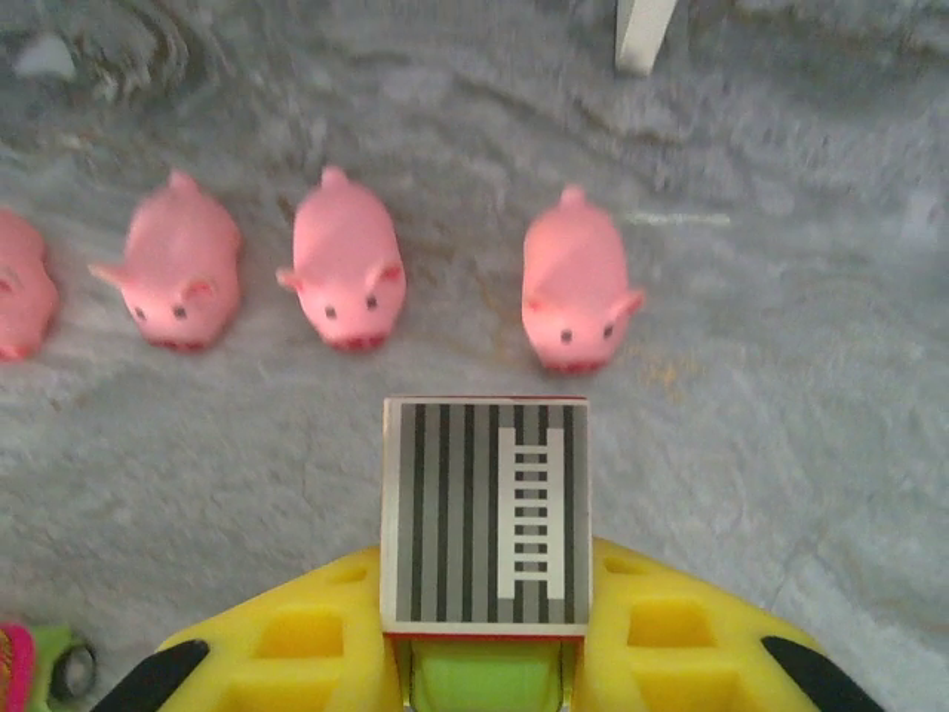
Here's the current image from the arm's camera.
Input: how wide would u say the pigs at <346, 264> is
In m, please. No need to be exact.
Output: 0.04m
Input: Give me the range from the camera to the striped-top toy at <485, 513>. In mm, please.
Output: 68mm
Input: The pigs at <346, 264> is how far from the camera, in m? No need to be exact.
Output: 0.16m
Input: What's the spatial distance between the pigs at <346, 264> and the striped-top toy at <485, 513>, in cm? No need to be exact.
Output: 10cm
